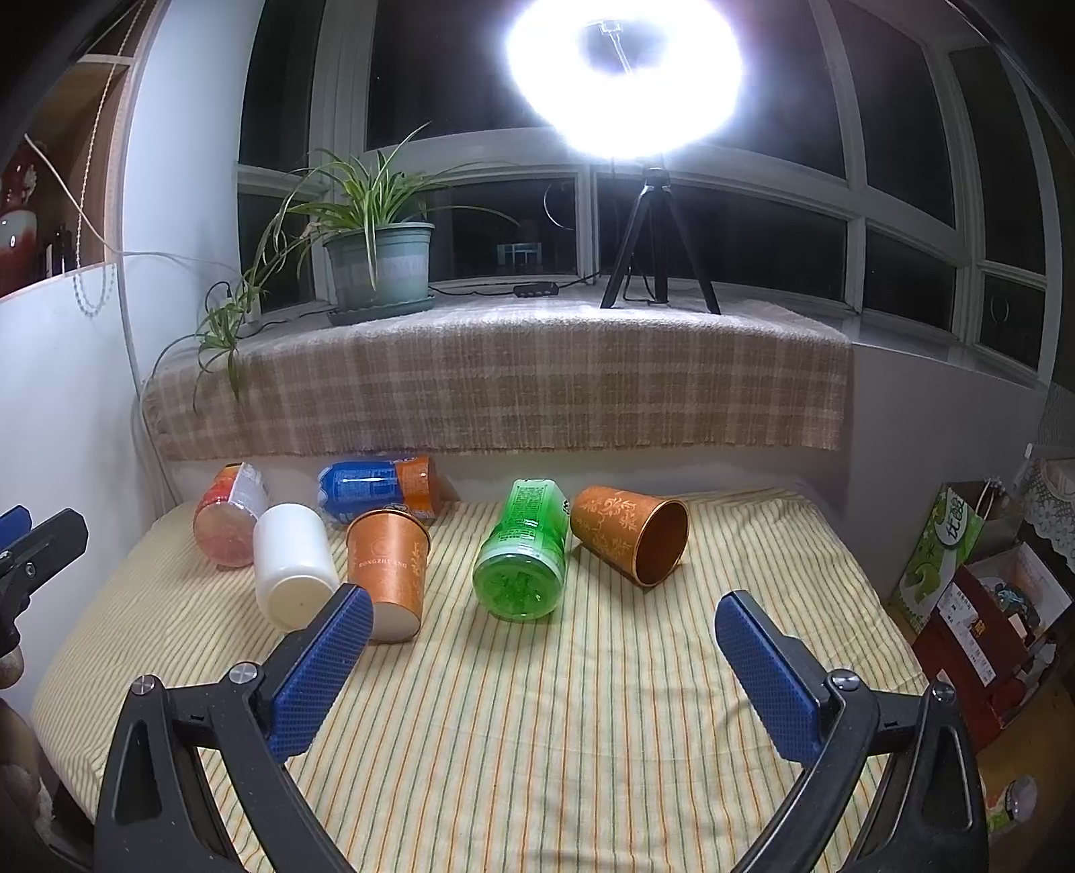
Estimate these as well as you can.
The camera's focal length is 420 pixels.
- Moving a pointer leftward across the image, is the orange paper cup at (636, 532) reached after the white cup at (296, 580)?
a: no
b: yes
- a: no
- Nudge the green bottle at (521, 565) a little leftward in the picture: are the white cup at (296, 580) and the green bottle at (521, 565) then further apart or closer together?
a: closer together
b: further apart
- a: closer together
